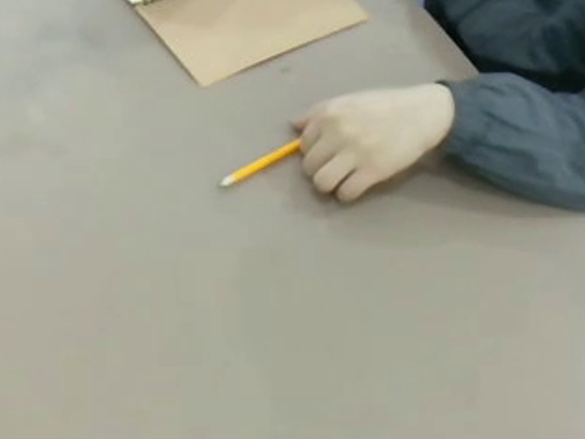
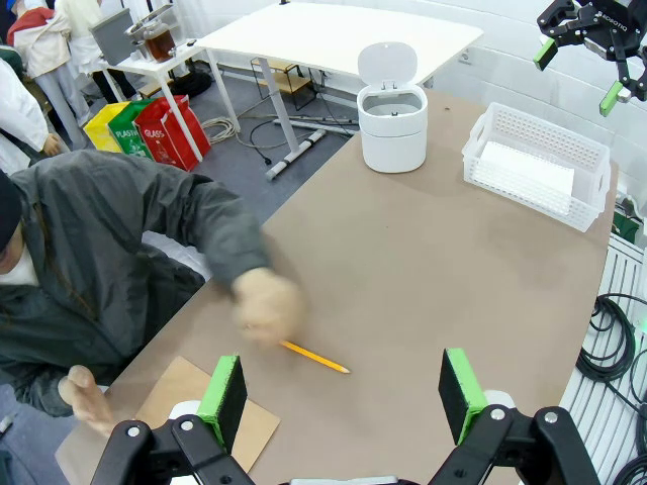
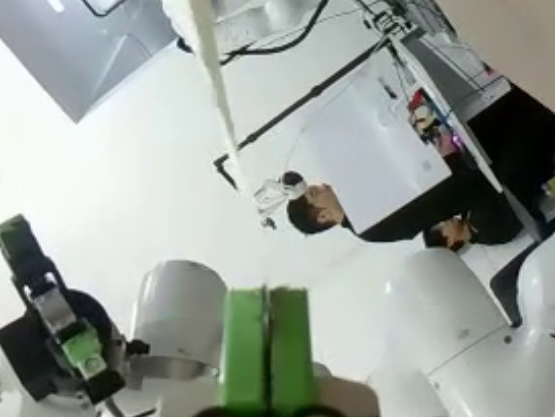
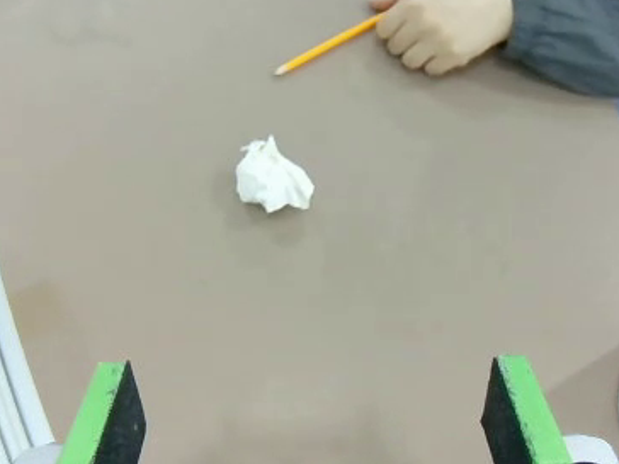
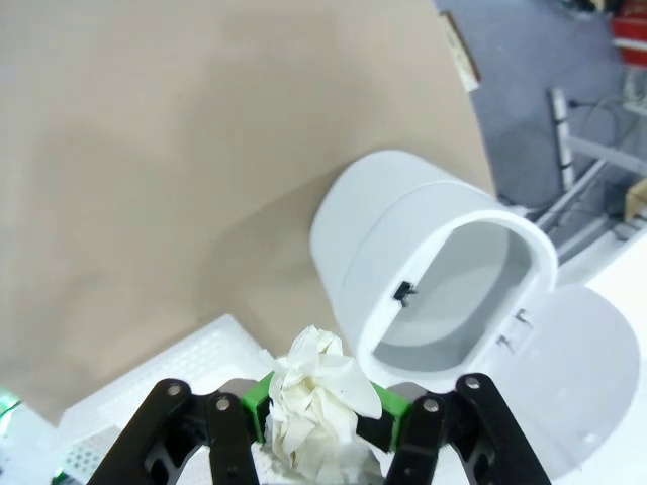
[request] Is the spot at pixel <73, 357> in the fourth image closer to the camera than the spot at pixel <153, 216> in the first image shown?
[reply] Yes
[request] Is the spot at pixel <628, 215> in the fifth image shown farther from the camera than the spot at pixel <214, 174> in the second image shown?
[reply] No
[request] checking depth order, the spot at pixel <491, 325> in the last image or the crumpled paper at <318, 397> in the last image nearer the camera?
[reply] crumpled paper at <318, 397> in the last image
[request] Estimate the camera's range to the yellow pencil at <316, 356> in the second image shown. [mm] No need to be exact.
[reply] 513
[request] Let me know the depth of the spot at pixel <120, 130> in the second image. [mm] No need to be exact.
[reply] 2175
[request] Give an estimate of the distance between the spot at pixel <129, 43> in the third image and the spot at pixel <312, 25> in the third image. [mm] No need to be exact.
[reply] 3197
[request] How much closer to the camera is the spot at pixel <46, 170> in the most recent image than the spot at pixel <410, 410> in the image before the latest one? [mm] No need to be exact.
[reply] 231
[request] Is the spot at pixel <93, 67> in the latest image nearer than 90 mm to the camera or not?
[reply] No
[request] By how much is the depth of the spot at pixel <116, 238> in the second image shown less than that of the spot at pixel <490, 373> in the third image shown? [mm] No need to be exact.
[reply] 193
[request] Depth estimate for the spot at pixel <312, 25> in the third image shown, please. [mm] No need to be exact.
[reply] 2442
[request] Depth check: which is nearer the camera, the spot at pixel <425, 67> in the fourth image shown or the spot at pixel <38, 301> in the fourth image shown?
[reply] spot at pixel <38, 301> in the fourth image shown
